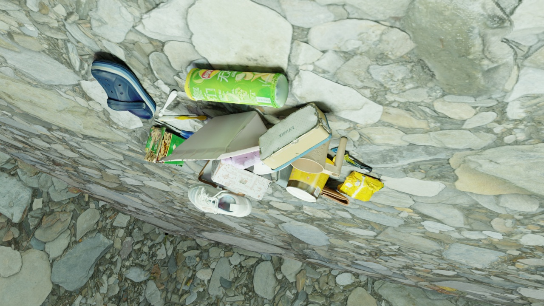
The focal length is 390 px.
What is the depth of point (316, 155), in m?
0.908
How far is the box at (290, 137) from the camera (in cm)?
88.7
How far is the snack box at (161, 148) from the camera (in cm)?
125.7
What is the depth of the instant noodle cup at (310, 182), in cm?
110.3
